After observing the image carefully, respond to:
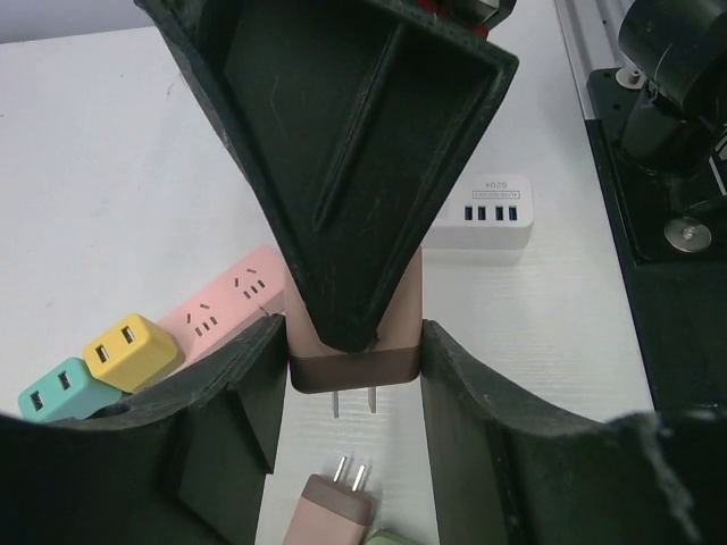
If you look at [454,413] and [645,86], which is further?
[645,86]

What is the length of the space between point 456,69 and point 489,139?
1.046ft

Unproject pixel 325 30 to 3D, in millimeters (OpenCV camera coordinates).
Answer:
(-9, -52, 92)

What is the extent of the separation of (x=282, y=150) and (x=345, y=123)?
1.6cm

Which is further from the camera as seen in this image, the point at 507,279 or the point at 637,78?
the point at 637,78

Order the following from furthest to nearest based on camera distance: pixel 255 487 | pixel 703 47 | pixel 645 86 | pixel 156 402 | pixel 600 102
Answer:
pixel 600 102, pixel 645 86, pixel 703 47, pixel 255 487, pixel 156 402

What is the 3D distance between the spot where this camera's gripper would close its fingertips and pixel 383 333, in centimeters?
2.4

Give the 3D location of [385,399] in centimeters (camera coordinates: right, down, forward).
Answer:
(1.2, 8.2, 29.9)

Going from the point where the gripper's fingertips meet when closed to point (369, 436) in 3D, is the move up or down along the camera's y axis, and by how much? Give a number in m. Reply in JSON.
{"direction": "down", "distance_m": 0.088}

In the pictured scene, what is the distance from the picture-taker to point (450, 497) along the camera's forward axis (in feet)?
0.285

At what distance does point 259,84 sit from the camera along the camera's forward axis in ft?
0.315

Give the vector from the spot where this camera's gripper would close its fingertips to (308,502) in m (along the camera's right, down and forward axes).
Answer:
(-0.030, 0.113, 0.103)

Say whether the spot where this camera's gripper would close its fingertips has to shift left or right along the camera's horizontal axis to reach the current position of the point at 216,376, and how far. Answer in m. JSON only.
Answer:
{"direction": "left", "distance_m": 0.027}

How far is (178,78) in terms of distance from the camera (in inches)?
19.37

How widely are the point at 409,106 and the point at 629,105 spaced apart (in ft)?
1.219

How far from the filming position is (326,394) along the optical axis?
30.6 cm

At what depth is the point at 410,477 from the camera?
0.902 feet

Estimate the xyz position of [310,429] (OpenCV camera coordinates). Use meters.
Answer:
(-0.039, 0.102, 0.297)

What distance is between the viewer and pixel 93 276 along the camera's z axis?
1.251 ft

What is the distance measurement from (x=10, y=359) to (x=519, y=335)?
39.7 cm

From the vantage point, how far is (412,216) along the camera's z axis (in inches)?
4.15

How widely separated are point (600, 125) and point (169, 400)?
40.5 cm

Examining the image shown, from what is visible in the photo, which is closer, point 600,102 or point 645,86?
point 645,86

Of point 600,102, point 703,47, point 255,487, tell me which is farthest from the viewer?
point 600,102

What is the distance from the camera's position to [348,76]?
95mm

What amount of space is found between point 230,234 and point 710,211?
37.3 cm

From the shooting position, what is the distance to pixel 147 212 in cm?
40.6
